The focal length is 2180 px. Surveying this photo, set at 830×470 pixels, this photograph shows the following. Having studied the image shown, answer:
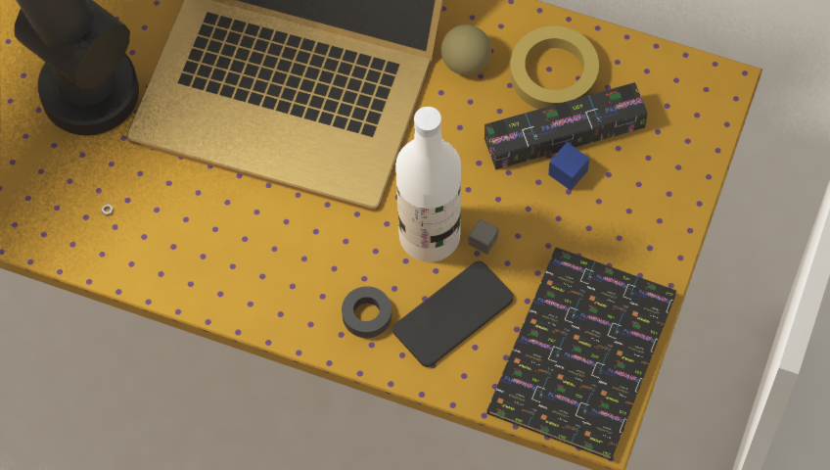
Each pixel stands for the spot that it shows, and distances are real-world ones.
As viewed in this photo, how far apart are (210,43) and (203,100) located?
8.3 centimetres

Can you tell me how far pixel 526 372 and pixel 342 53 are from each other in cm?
49.7

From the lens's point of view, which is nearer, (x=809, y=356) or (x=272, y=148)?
(x=272, y=148)

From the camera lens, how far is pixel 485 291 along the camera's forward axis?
8.713ft

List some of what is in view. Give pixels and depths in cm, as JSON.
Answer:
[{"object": "book", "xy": [581, 353], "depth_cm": 261.4}, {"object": "phone", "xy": [452, 313], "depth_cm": 264.3}]

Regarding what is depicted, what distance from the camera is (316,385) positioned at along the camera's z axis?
339.6 centimetres

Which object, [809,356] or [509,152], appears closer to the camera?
[509,152]

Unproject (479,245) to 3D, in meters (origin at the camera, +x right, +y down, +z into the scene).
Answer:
(0.079, 0.013, 2.674)

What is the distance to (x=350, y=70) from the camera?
2786mm

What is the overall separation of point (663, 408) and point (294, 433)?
1.879 feet

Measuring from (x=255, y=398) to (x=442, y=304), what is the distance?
2.656 feet

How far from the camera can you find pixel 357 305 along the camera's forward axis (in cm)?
265.3

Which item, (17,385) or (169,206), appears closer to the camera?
(169,206)

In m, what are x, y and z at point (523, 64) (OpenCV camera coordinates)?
(0.138, -0.218, 2.773)

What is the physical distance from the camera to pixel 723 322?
11.261 ft

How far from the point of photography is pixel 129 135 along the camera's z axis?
9.025ft

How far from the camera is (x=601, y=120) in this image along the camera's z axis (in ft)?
8.918

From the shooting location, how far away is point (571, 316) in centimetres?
263.5
